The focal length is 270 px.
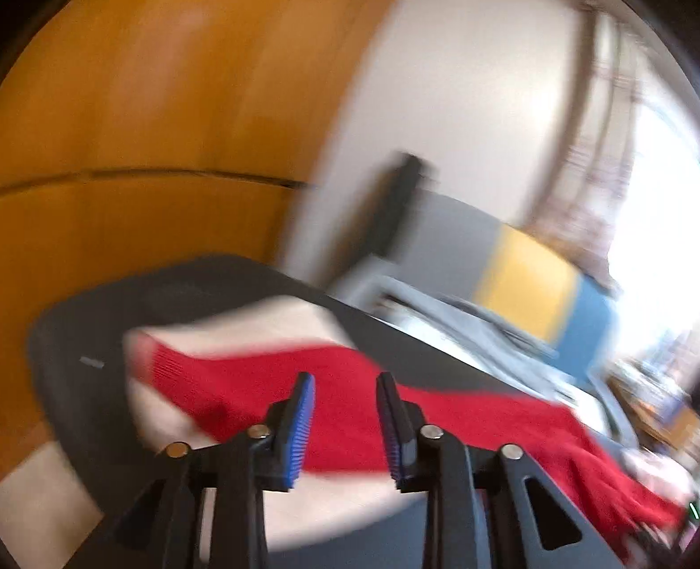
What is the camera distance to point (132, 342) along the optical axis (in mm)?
267

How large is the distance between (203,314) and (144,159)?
1.382 ft

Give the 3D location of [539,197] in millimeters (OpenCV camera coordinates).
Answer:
(931, -450, 1064)

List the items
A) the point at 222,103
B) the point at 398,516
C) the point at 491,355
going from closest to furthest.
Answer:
the point at 398,516
the point at 222,103
the point at 491,355

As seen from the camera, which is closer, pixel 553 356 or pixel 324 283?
pixel 553 356

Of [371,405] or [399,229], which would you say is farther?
[399,229]

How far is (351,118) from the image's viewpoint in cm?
129.1

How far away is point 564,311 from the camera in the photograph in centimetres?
93.7

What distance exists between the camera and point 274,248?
4.125ft

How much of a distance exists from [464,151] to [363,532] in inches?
56.98

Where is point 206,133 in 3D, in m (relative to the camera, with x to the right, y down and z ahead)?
(-0.387, -0.421, 0.589)

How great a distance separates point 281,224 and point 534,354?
1.272 m

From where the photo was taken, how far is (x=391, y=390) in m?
0.104

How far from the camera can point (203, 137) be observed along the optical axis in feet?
1.933

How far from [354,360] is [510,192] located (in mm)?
1260

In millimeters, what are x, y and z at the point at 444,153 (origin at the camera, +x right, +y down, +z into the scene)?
(471, -664, 1199)

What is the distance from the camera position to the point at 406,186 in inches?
46.09

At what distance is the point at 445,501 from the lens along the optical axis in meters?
0.048

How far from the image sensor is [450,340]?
822 mm

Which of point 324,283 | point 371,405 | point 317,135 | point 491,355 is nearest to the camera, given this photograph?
point 371,405

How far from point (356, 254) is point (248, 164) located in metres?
0.622

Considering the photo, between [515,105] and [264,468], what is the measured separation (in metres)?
1.605
